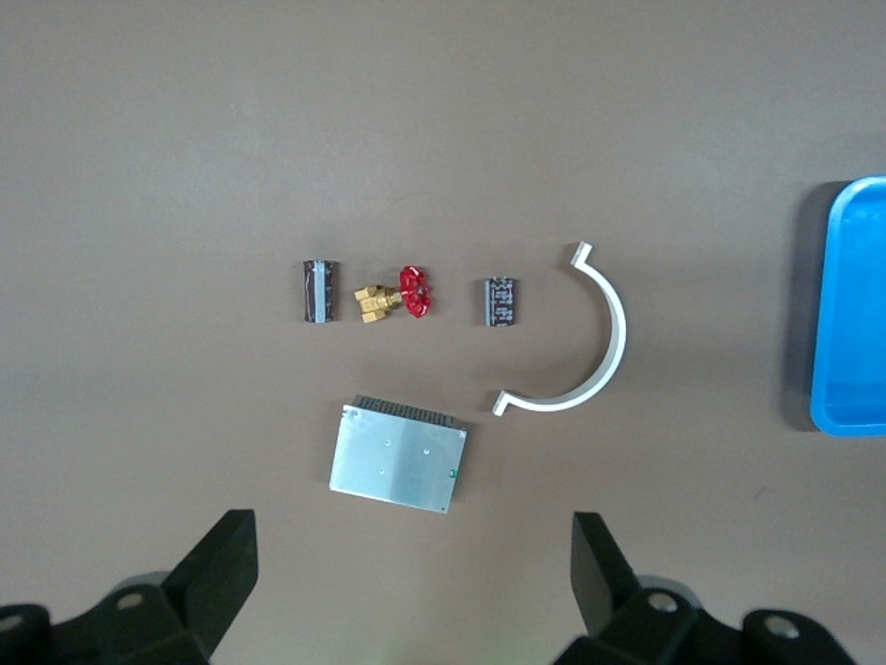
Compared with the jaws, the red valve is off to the left.
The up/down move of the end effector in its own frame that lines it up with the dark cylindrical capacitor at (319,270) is 10 cm up.
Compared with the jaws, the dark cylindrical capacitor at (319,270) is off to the left.
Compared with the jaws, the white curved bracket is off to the right.
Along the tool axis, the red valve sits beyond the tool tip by 38 cm.
